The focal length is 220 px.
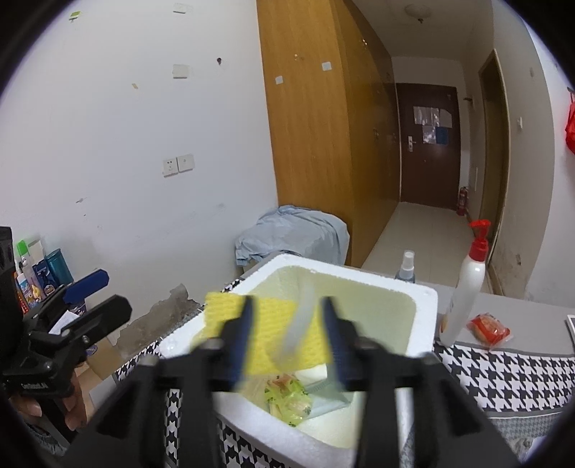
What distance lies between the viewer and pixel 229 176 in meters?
1.241

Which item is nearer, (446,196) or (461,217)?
(461,217)

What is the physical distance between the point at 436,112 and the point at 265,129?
2927 millimetres

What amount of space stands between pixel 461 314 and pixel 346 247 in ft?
3.847

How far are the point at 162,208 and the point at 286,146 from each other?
3.007 feet

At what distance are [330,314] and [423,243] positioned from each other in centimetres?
239.9

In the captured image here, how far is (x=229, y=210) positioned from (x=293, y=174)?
0.523 m

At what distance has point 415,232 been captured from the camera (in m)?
2.295

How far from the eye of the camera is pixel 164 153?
87.7 centimetres

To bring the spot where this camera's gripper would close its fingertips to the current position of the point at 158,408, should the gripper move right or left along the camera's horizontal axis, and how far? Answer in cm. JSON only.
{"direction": "left", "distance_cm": 4.4}

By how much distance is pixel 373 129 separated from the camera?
5.226 feet

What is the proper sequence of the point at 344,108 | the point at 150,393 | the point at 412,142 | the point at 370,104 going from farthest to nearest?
the point at 412,142, the point at 370,104, the point at 344,108, the point at 150,393

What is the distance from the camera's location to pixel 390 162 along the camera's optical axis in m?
2.362

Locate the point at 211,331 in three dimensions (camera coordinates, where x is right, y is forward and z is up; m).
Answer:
(-0.059, 0.155, -0.067)

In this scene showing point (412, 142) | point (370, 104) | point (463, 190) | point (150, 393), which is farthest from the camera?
point (412, 142)

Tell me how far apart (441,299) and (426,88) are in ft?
12.108

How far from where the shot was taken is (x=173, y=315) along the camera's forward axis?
1.073 metres

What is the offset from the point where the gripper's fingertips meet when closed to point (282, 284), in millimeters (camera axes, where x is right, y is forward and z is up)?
(-7, 109, -6)

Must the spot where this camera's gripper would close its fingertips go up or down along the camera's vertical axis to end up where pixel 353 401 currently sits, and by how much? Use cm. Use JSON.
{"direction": "down", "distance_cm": 15.0}

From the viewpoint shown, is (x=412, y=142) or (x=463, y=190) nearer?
(x=463, y=190)

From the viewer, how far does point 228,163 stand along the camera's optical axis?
3.963 feet

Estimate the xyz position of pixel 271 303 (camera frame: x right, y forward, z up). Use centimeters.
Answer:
(-1.4, 18.3, -5.0)

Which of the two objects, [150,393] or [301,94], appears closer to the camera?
[150,393]

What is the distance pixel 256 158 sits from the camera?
54.51 inches

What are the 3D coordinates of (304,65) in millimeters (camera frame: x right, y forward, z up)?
(104, 1059, 1142)

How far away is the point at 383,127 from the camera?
1886 millimetres

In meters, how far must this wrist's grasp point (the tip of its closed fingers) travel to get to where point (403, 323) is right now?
0.114
